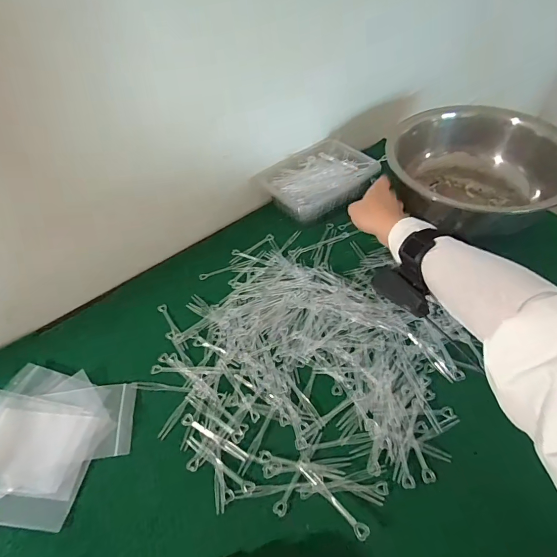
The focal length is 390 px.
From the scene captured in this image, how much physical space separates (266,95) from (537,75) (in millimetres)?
918

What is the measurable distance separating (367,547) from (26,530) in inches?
12.45

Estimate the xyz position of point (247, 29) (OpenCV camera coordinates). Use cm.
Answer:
(-6.9, -56.1, 87.1)

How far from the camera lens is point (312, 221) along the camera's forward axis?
62.7 cm

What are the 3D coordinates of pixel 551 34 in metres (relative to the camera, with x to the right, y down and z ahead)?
(0.812, -0.726, 1.151)

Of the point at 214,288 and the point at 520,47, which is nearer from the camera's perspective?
the point at 214,288

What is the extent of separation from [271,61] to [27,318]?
2.554 ft

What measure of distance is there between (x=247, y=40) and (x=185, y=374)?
78.3 centimetres

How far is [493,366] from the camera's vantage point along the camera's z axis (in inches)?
12.49

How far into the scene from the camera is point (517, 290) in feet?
1.081

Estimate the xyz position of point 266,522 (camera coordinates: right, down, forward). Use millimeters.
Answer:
(-12, 229, 362)

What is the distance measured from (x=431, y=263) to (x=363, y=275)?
0.143 meters

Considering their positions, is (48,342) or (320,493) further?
(48,342)

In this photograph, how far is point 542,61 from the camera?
1200 mm

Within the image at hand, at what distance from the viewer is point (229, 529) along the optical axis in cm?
35.9

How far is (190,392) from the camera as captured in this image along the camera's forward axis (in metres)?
0.448

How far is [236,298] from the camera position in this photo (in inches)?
20.98

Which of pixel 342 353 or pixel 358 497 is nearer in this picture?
pixel 358 497

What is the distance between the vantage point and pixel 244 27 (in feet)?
2.844

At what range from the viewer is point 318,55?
0.944m

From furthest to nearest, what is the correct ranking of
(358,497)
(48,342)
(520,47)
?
1. (520,47)
2. (48,342)
3. (358,497)

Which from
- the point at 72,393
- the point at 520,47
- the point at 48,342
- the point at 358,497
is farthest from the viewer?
the point at 520,47

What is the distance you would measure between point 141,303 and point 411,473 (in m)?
0.394
